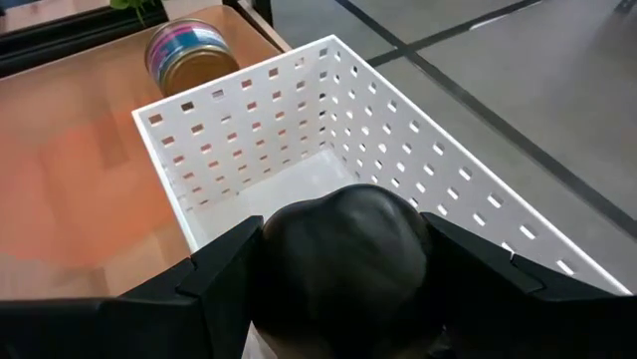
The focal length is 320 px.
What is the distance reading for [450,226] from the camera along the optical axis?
93 mm

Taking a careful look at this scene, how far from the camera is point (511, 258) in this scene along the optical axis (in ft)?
0.238

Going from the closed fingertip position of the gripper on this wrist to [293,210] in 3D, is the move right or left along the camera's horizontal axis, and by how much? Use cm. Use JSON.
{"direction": "left", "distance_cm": 1.7}

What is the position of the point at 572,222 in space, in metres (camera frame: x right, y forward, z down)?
(0.955, 1.196, 0.171)

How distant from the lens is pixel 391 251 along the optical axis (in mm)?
74

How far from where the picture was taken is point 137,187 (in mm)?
300

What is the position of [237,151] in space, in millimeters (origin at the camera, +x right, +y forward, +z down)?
(-62, 253, -20)

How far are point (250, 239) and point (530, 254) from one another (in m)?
0.141

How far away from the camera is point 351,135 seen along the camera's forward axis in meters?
0.261

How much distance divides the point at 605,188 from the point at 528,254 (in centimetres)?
153.3

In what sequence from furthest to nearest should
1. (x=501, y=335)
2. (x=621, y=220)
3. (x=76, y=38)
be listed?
(x=621, y=220) → (x=76, y=38) → (x=501, y=335)

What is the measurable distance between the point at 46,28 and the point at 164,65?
258 mm

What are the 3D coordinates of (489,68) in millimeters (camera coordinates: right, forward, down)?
(915, 1708, -572)

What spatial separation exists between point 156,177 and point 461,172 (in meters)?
0.266

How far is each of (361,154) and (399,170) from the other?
45 mm

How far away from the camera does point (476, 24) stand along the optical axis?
76.38 inches

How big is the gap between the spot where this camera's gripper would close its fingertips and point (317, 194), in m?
0.178

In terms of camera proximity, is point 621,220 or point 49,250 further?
point 621,220

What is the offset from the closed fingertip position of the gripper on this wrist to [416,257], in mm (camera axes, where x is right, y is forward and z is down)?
(13, -33, 1)

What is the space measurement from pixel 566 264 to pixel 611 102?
1961mm

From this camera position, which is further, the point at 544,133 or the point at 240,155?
the point at 544,133

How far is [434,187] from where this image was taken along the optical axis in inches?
7.80

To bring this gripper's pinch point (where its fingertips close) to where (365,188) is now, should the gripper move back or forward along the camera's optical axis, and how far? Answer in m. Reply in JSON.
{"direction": "back", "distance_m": 0.025}

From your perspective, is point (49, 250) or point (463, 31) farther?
point (463, 31)

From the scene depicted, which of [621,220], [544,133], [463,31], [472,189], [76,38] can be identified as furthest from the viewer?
[463,31]

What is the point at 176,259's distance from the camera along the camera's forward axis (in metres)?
0.260

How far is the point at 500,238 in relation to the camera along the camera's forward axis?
169 millimetres
